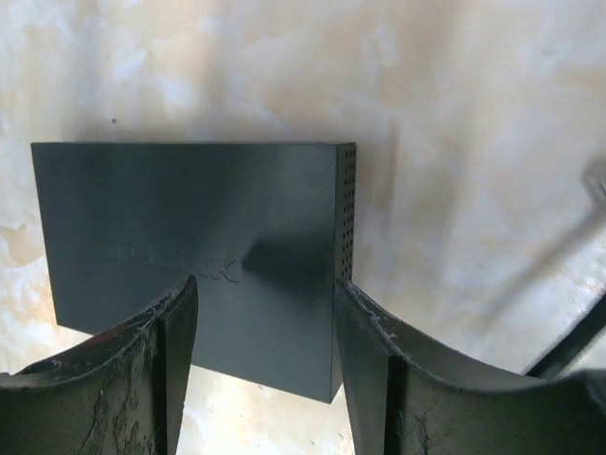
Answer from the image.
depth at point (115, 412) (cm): 6.8
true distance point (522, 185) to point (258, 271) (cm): 9.7
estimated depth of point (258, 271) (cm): 15.7
